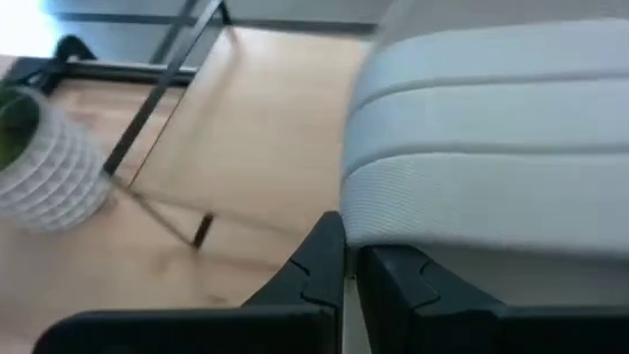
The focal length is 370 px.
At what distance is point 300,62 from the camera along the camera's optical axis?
1.135 feet

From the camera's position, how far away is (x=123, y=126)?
52.1 centimetres

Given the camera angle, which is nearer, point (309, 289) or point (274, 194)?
point (309, 289)

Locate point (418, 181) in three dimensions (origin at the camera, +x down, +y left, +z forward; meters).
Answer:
(0.001, -0.026, 0.093)

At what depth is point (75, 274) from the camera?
0.441 metres

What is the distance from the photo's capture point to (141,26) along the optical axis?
1858 millimetres

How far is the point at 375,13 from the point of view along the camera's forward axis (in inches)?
68.39

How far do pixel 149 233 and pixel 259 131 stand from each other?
9.27 inches

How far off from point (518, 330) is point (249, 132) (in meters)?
0.294

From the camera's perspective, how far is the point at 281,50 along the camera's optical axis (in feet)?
1.169

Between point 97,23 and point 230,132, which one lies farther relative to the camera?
point 97,23

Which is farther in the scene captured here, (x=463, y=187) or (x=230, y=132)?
(x=230, y=132)

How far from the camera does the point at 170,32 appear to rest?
1.814 meters

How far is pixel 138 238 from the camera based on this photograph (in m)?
0.455

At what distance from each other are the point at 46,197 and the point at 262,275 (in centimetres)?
24.3

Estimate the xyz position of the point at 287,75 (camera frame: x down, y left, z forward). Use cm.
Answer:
(-9.4, 2.5, 34.0)

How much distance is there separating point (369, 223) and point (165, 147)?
27.3 centimetres

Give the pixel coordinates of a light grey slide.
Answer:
(519,132)
